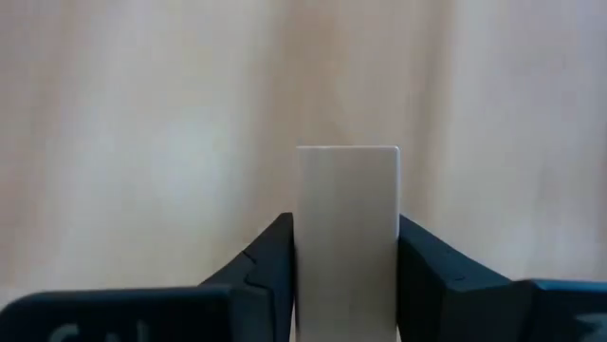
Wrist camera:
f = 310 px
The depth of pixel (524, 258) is 0.17 m.
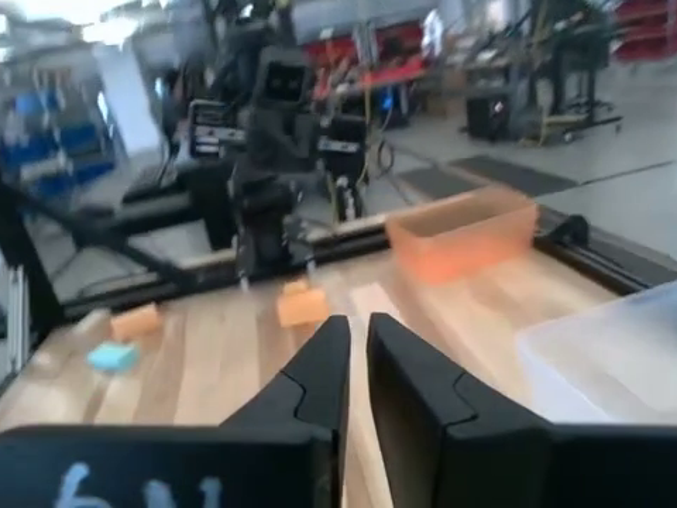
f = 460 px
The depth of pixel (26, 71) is 3.51 m.
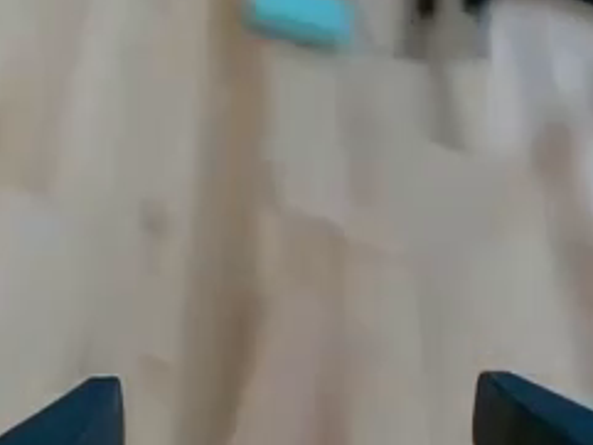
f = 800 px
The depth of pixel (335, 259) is 0.42 m.
